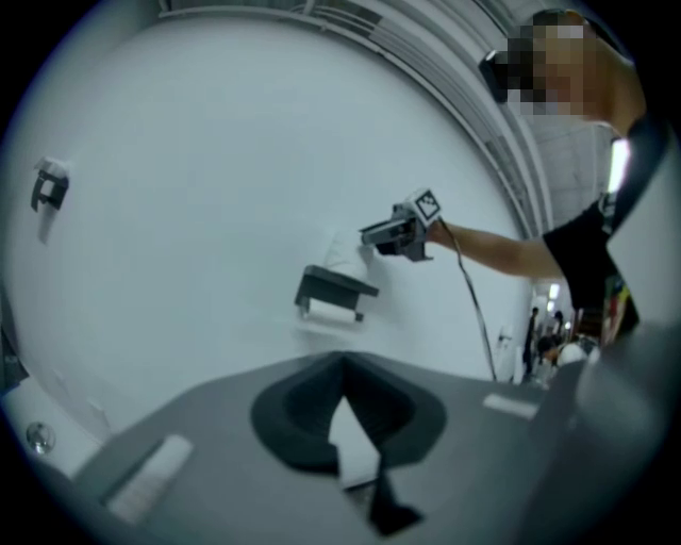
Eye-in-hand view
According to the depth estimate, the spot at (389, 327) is 50.2 cm from the camera.
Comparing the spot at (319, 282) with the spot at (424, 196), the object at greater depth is the spot at (319, 282).
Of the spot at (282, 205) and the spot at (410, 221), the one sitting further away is the spot at (282, 205).
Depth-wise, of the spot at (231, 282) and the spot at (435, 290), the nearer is the spot at (231, 282).
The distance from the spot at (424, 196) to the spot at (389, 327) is 39.9 cm.
